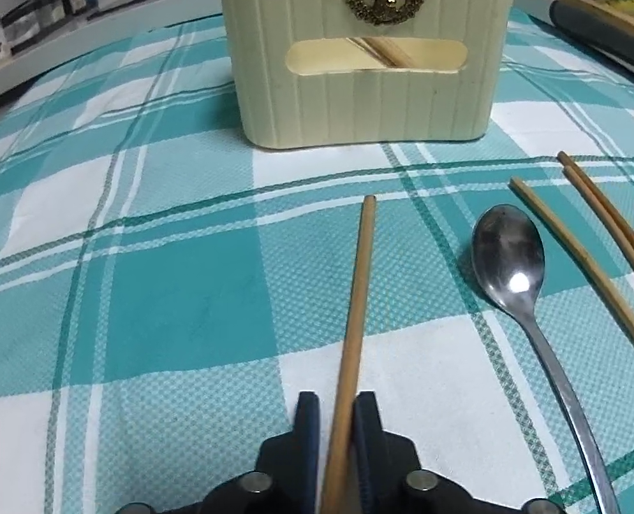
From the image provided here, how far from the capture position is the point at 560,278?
15.1 cm

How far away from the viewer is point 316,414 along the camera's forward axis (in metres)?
0.11

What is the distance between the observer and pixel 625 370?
117mm

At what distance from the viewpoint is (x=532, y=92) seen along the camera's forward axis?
28.6cm

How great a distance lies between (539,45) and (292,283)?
19.24 inches

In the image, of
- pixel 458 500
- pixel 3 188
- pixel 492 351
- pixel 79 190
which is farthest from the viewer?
pixel 3 188

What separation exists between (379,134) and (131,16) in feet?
1.74

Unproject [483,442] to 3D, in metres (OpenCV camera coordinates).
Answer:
(0.053, 0.058, 0.107)

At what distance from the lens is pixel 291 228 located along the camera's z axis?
180 mm

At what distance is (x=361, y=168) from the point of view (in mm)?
208

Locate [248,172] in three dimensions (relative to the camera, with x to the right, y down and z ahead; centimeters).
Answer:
(-3.8, -4.7, 21.4)

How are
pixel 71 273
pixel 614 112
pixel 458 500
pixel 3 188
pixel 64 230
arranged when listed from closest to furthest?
pixel 458 500, pixel 71 273, pixel 64 230, pixel 3 188, pixel 614 112

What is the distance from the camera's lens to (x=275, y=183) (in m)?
0.20

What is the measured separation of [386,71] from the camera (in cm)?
19.3

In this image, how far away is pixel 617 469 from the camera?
0.09 metres

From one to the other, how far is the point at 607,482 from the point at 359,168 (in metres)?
0.19

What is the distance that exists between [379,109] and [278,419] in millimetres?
171

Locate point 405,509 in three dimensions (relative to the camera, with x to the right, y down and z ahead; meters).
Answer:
(0.018, 0.052, 0.068)

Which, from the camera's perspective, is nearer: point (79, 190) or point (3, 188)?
point (79, 190)

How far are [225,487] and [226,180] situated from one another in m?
0.17

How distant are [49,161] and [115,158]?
82 millimetres

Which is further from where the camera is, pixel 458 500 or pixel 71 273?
pixel 71 273
